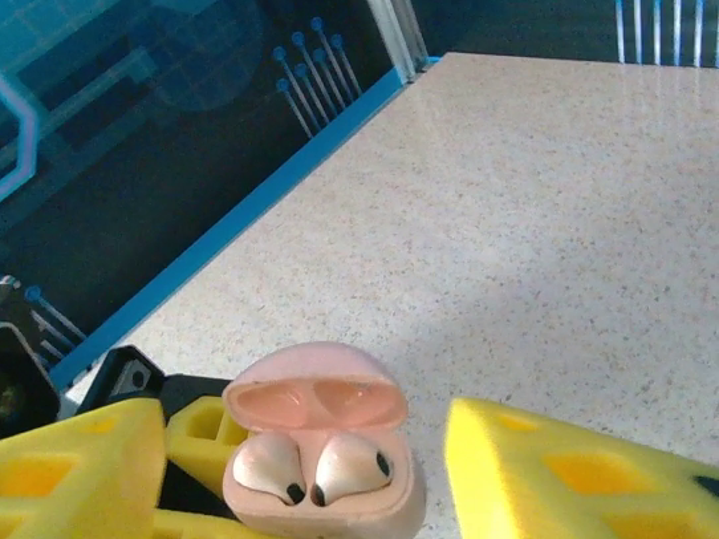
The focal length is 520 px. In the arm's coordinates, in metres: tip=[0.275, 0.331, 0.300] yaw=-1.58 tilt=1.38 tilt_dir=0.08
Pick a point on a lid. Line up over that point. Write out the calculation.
Lid: at (311, 385)
Where the gripper would land: (363, 493)
Offset right in the picture ~ -0.007 m
Offset up in the picture ~ 0.023 m
Picture right, in the arm's axes = (cos(yaw), sin(yaw)) = (cos(-1.58), sin(-1.58)) = (-0.009, -1.000)
Picture up, in the arm's axes = (-sin(yaw), cos(yaw)) = (1.000, -0.009)
Move = offset right * picture right + offset up * picture up = -0.007 * (-0.009, -1.000) + 0.023 * (1.000, -0.009) = (0.023, 0.007) m
Goal = tip + move = (0.275, 0.331) + (0.023, 0.007) = (0.298, 0.338) m
Distance to move = sqrt(0.023**2 + 0.007**2) = 0.024 m
Lined up before moving (within 0.02 m)? 0.024 >= 0.02, so no
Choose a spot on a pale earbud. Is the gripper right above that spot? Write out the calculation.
Pale earbud: at (265, 465)
Where the gripper would land: (363, 493)
Offset right in the picture ~ -0.022 m
Offset up in the picture ~ 0.009 m
Picture right, in the arm's axes = (cos(yaw), sin(yaw)) = (cos(-1.58), sin(-1.58)) = (-0.009, -1.000)
Picture up, in the arm's axes = (-sin(yaw), cos(yaw)) = (1.000, -0.009)
Move = offset right * picture right + offset up * picture up = -0.022 * (-0.009, -1.000) + 0.009 * (1.000, -0.009) = (0.009, 0.022) m
Goal = tip + move = (0.275, 0.331) + (0.009, 0.022) = (0.284, 0.353) m
Distance to move = sqrt(0.009**2 + 0.022**2) = 0.024 m
Lined up (within 0.02 m)? 0.024 >= 0.02, so no
